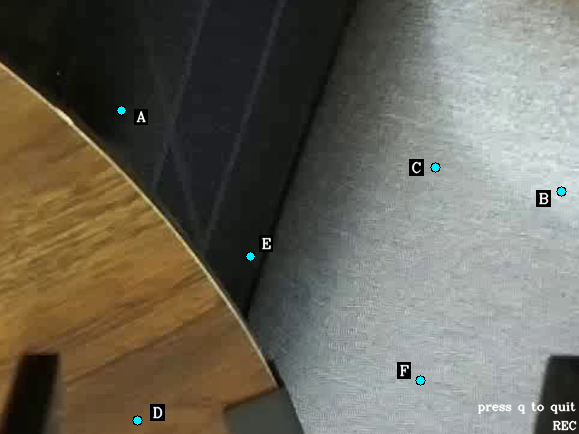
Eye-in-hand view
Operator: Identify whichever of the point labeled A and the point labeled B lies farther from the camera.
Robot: It would be the point labeled A.
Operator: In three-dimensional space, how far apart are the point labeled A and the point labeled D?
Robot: I get 41.5 inches.
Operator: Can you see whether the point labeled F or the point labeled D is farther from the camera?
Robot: Probably the point labeled F.
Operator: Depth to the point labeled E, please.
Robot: The point labeled E sits about 58.1 inches away.
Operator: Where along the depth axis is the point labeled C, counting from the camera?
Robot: About 42.8 inches from the camera.
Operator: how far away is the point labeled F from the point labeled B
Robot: Around 11.2 inches, point to point.
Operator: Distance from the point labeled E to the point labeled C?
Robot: 18.4 inches or so.
